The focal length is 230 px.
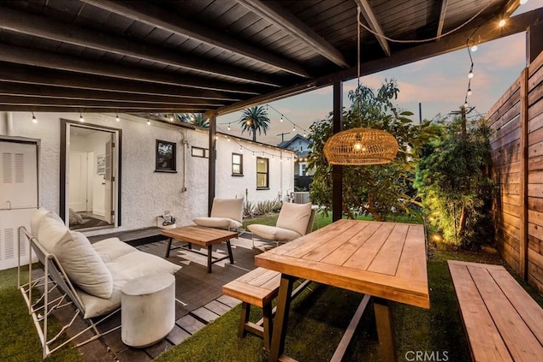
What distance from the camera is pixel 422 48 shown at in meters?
2.78

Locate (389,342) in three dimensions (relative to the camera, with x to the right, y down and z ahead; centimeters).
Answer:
(65, 89, 124)

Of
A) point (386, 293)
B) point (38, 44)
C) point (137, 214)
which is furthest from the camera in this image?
point (137, 214)

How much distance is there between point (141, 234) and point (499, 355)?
17.5 ft

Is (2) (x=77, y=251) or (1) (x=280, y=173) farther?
(1) (x=280, y=173)

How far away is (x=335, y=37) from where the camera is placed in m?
2.72

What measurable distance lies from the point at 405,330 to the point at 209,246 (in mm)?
2442

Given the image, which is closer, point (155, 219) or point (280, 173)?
point (155, 219)

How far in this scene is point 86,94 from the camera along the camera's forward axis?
3136 mm

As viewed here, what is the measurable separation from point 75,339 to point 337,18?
3.82m

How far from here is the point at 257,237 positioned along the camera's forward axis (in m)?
5.15

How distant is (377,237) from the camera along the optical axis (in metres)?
2.13

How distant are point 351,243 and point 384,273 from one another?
62cm

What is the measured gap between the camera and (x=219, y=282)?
9.61 ft

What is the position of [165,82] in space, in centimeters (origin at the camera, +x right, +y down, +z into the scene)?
(-142, -132, 304)

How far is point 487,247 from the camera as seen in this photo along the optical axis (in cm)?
390

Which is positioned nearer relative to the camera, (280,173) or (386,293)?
(386,293)

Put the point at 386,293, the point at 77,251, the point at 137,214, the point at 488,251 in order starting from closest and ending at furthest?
the point at 386,293, the point at 77,251, the point at 488,251, the point at 137,214

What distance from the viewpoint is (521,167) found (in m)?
2.84

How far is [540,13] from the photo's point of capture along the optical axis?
7.32 feet

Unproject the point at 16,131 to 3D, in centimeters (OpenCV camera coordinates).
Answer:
(-407, -79, 363)

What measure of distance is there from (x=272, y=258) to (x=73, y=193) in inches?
335

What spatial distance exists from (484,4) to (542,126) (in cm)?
142
